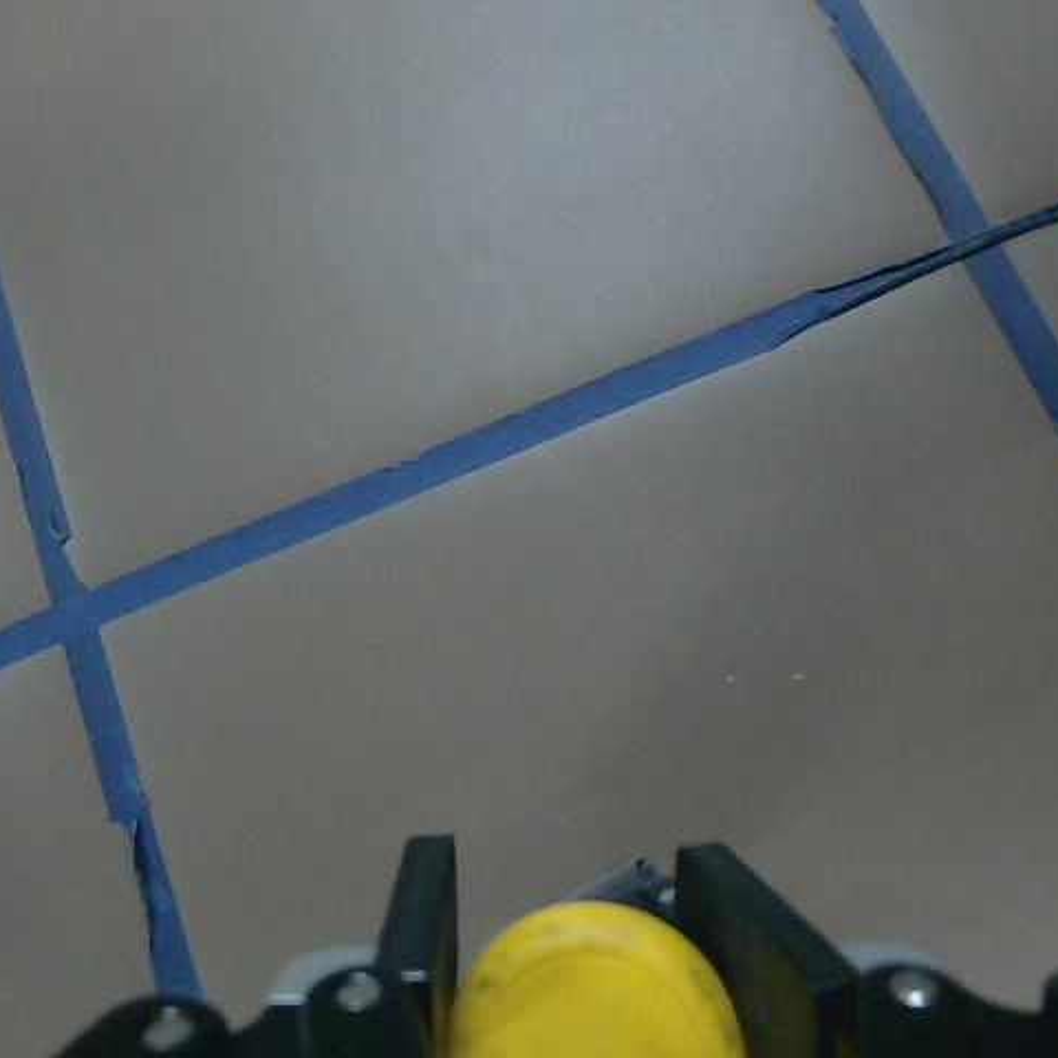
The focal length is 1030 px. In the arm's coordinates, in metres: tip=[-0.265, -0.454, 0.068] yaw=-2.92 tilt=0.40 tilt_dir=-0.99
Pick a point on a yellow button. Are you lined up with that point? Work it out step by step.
Yellow button: pixel (589, 979)
Going straight down, the gripper lands at: (569, 898)
Offset right in the picture ~ 0.005 m
Offset up in the picture ~ -0.006 m
Picture right, in the arm's axes = (cos(yaw), sin(yaw)) = (cos(-2.92), sin(-2.92)) = (-0.976, -0.220)
Picture up, in the arm's axes = (-sin(yaw), cos(yaw)) = (0.220, -0.976)
Move = offset right * picture right + offset up * picture up = 0.005 * (-0.976, -0.220) + (-0.006) * (0.220, -0.976) = (-0.006, 0.005) m
Target = tip + move = (-0.265, -0.454) + (-0.006, 0.005) = (-0.271, -0.449) m
Distance to move = sqrt((-0.006)**2 + 0.005**2) = 0.008 m
Lined up (within 0.02 m)? 0.008 < 0.02, so yes
